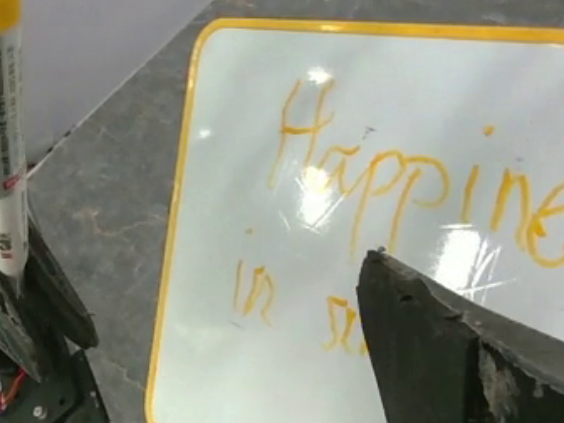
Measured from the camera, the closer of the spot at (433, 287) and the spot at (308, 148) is the spot at (433, 287).
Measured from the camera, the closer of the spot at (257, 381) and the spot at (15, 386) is the spot at (257, 381).
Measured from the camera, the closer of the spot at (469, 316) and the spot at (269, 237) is the spot at (469, 316).
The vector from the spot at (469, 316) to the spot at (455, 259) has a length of 17.8 centimeters.
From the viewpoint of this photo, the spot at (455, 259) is 28.4 centimeters away.
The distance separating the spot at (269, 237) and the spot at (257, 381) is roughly 8.2 centimeters.
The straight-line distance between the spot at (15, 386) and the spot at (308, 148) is 36.5 centimeters.
